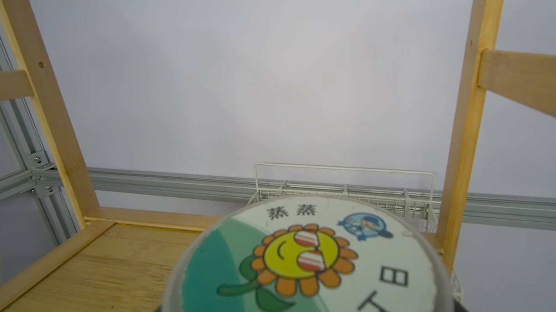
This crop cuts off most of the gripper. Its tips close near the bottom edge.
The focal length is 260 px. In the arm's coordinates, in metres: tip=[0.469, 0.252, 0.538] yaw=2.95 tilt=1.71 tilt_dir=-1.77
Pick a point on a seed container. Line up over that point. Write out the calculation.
Seed container: at (308, 280)
Spot straight below the gripper: below the picture
Gap right in the picture ≈ 0.002 m
Gap up in the picture ≈ -0.018 m (measured in the arm's xy plane; from this camera angle, the point appears above the landing spot)
Picture right, in the arm's axes = (cos(yaw), sin(yaw)) = (cos(2.95), sin(2.95)) = (-0.982, 0.190)
Picture up, in the arm's axes = (-sin(yaw), cos(yaw)) = (-0.190, -0.982)
Move = gap right · picture right + gap up · picture up = 0.002 · (-0.982, 0.190) + (-0.018) · (-0.190, -0.982) = (0.001, 0.018) m
Target = tip + move = (0.469, 0.252) + (0.001, 0.018) = (0.470, 0.270) m
Length of the move = √(0.001² + 0.018²) = 0.018 m
Lined up before the move (within 0.02 m)? 0.018 < 0.02, so yes
